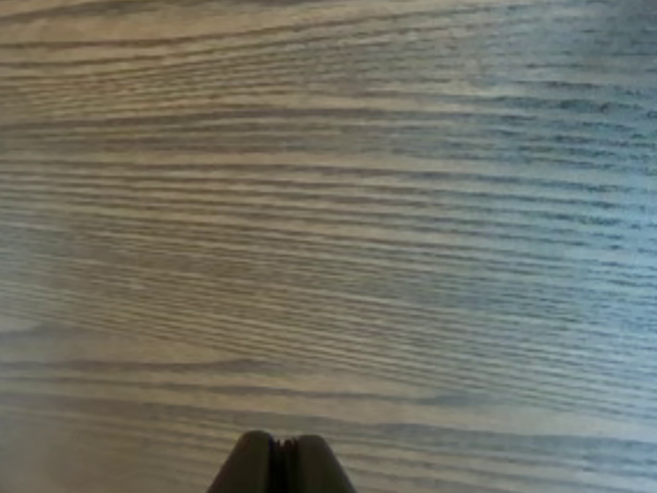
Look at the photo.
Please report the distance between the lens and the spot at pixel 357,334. About 22.4 centimeters.
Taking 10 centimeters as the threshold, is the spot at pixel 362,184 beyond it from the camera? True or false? True.
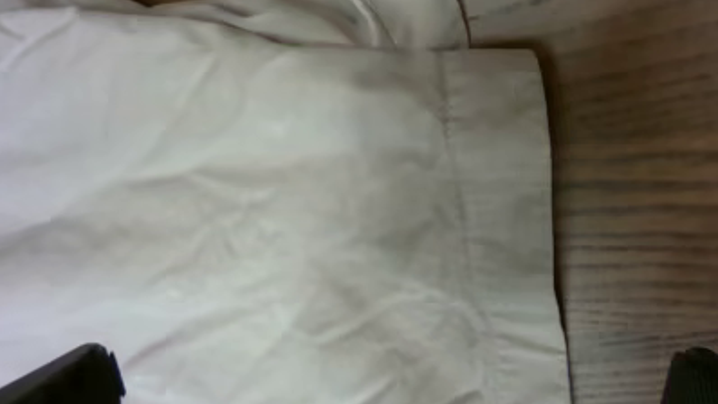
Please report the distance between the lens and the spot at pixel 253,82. About 19.9 centimeters.
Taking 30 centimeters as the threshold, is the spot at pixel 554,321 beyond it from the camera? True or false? False.
